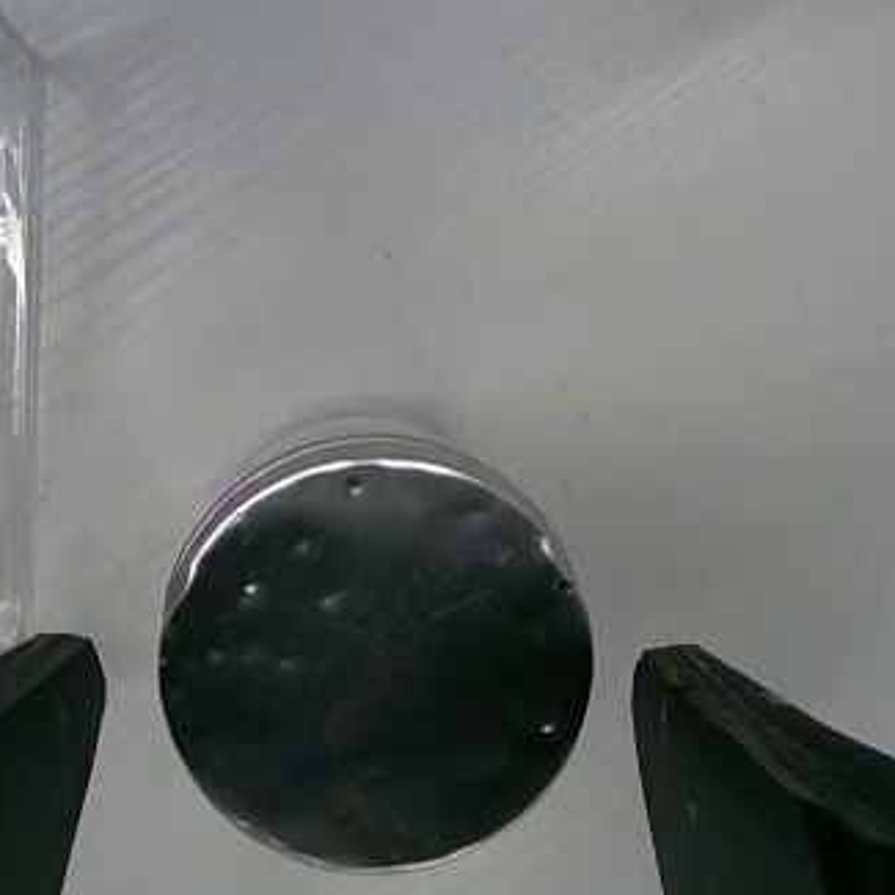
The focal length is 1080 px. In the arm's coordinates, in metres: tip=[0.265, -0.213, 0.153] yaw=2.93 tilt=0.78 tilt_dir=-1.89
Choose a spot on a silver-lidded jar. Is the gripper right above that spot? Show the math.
Silver-lidded jar: pixel (378, 632)
Spot straight below the gripper: (362, 662)
Offset right in the picture ≈ 0.001 m
Offset up in the picture ≈ 0.007 m
Picture right, in the arm's axes = (cos(yaw), sin(yaw)) = (cos(2.93), sin(2.93)) = (-0.978, 0.210)
Picture up, in the arm's axes = (-sin(yaw), cos(yaw)) = (-0.210, -0.978)
Move = offset right × picture right + offset up × picture up = 0.001 × (-0.978, 0.210) + 0.007 × (-0.210, -0.978) = (-0.002, -0.007) m
New position = tip + move = (0.265, -0.213) + (-0.002, -0.007) = (0.263, -0.220) m
Length of the move = √((-0.002)² + (-0.007)²) = 0.007 m
Lined up (within 0.02 m)? 0.007 < 0.02, so yes
